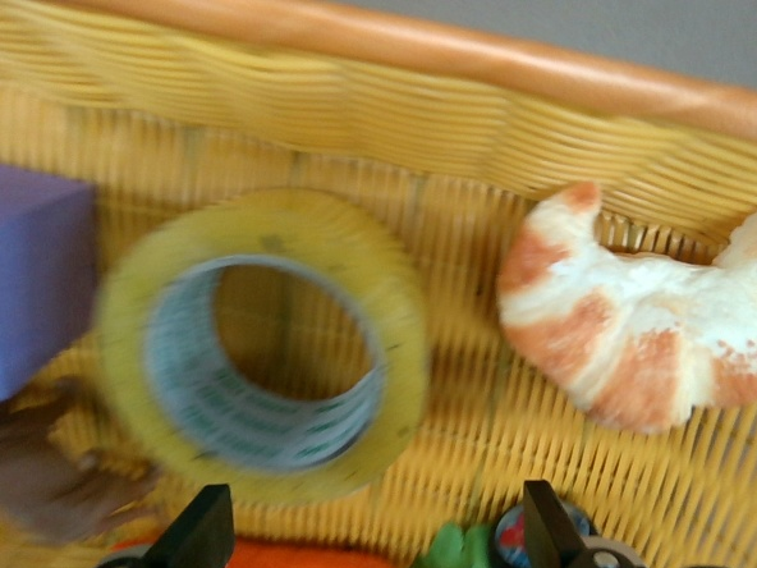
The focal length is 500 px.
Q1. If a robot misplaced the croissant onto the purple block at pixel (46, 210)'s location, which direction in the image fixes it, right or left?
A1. Right.

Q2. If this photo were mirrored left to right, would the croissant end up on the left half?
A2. Yes.

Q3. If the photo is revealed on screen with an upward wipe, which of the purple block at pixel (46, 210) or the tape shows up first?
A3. The tape.

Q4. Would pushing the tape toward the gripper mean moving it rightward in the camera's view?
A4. Yes.

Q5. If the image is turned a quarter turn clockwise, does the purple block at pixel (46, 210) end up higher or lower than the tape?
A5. Higher.

